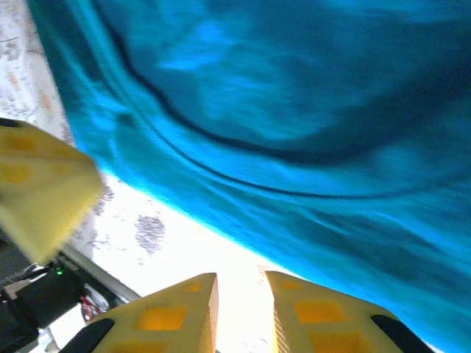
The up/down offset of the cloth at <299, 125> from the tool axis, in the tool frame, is 0.049 m up.
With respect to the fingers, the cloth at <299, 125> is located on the right.
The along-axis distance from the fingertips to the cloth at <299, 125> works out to 0.014 m.
